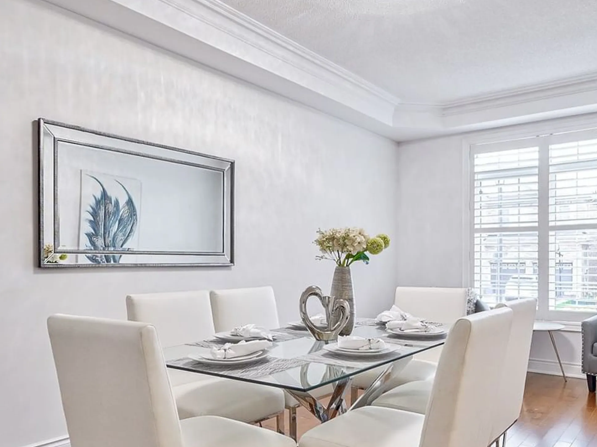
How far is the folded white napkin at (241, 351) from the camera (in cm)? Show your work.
Opposite edges: (211, 353), (272, 345)
Actual size: about 22.8 cm
Size in pixels = sqrt((272 - 211)^2 + (353 - 345)^2) = 62 px
Focal length: about 540 px
Distance = focal length * actual size / size in pixels = 540 * 22.8 / 62 = 198.6 cm
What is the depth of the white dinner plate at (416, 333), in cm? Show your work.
Opposite edges: (387, 333), (447, 331)
Actual size: about 27.4 cm
Size in pixels = sqrt((447 - 387)^2 + (333 - 331)^2) = 60 px
Distance = focal length * actual size / size in pixels = 540 * 27.4 / 60 = 246.6 cm
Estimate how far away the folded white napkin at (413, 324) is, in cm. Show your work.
Opposite edges: (385, 324), (440, 325)
Actual size: about 26.2 cm
Size in pixels = sqrt((440 - 385)^2 + (325 - 324)^2) = 55 px
Distance = focal length * actual size / size in pixels = 540 * 26.2 / 55 = 257.2 cm
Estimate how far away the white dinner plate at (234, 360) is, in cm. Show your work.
Opposite edges: (193, 361), (268, 355)
Actual size: about 27.2 cm
Size in pixels = sqrt((268 - 193)^2 + (361 - 355)^2) = 75 px
Distance = focal length * actual size / size in pixels = 540 * 27.2 / 75 = 195.8 cm
